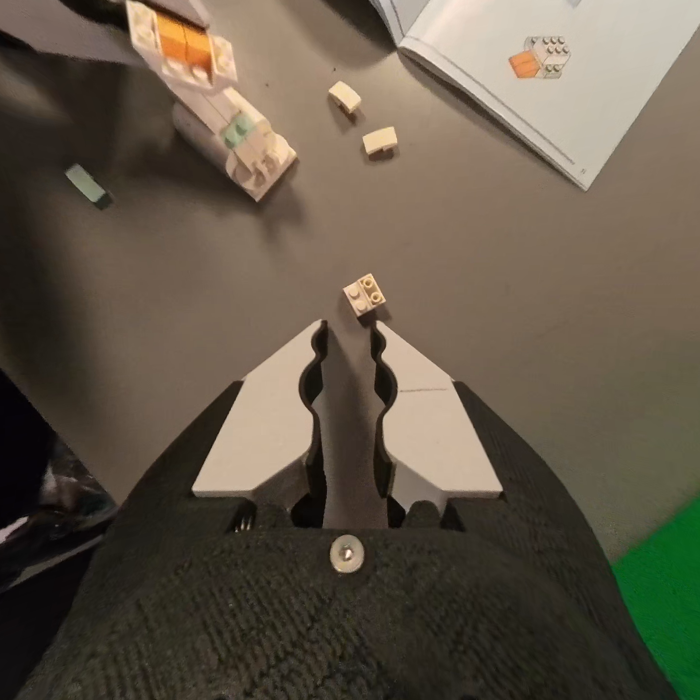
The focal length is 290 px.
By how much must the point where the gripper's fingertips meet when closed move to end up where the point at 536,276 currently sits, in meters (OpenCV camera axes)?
(0.103, -0.027, 0.009)

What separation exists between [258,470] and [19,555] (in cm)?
34.9

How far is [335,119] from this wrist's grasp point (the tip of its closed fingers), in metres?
0.108

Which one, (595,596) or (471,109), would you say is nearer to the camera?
(595,596)

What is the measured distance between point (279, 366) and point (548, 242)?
161mm

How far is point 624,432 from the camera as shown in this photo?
6.57 inches

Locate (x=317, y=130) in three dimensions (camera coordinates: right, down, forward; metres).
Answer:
(-0.017, -0.115, 0.154)

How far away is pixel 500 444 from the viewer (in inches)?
2.91

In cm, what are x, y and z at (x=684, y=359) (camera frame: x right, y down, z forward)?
(19.1, 0.6, 16.8)

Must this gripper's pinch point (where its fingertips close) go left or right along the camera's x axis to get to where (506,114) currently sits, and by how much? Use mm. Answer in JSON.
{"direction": "right", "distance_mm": 83}

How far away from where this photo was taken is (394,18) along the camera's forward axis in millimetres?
147

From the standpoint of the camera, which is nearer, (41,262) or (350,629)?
(350,629)

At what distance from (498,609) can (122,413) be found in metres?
0.178

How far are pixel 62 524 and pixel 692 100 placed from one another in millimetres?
540

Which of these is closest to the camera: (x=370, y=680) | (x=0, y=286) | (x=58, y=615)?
(x=370, y=680)

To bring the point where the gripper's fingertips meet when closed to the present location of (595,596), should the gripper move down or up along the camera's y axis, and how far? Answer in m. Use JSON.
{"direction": "down", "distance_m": 0.054}

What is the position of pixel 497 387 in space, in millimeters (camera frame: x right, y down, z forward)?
(82, 21, 163)

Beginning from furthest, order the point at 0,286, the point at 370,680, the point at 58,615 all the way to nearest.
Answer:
the point at 58,615 > the point at 0,286 > the point at 370,680

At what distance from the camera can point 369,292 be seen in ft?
0.505

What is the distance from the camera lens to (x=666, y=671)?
120 millimetres

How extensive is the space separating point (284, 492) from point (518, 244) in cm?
16.9

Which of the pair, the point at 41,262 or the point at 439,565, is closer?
the point at 439,565

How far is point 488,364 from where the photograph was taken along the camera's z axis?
16.2cm

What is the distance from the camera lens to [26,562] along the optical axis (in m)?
0.259

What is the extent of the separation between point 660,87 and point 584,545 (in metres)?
0.247

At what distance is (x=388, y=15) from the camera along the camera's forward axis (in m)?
0.144

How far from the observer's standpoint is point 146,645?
1.60 inches
